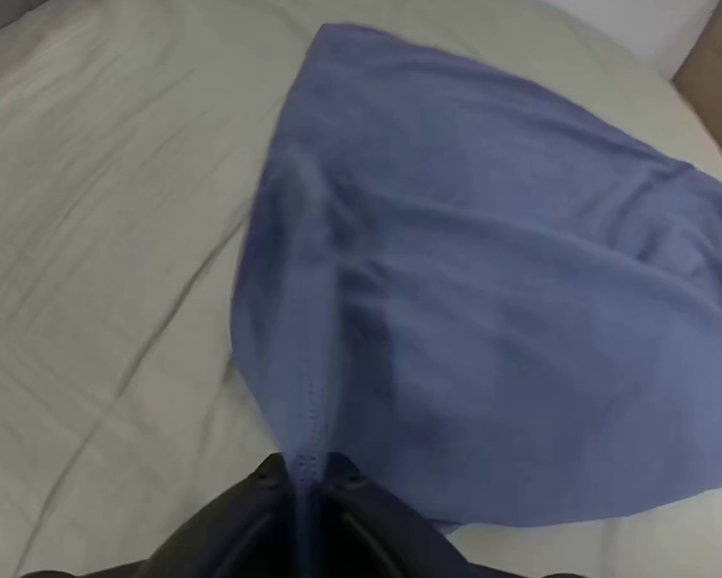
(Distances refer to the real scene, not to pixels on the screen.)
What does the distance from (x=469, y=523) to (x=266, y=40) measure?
33.8 centimetres

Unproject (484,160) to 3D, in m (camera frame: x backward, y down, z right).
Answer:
(-0.210, -0.080, 0.078)

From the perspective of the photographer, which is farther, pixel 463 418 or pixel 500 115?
pixel 500 115

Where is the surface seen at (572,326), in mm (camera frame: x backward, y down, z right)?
(-177, 19, 116)

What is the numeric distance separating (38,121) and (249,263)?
0.21 m

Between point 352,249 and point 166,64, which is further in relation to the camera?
point 166,64

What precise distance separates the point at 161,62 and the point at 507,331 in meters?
0.29

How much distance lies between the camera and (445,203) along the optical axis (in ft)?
0.60

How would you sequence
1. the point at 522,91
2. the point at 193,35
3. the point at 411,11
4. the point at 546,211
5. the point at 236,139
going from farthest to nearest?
the point at 411,11 > the point at 522,91 > the point at 193,35 > the point at 546,211 > the point at 236,139

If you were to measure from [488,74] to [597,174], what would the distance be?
0.398 ft

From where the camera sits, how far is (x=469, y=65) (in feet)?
0.88

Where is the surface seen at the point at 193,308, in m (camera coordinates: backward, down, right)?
(-0.131, 0.007, -0.065)

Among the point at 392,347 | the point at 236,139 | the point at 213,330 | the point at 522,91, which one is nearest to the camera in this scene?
the point at 213,330

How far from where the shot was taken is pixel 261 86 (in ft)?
0.67

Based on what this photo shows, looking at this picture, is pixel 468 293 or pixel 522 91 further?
pixel 522 91

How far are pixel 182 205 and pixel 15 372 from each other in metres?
0.11

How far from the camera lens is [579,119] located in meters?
0.27

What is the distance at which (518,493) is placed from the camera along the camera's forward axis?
140 mm

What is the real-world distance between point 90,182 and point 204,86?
3.92 inches

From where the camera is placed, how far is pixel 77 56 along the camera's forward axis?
21.1 cm

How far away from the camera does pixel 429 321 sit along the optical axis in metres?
0.16

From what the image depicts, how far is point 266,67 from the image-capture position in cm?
21.7

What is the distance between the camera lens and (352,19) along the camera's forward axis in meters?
0.28
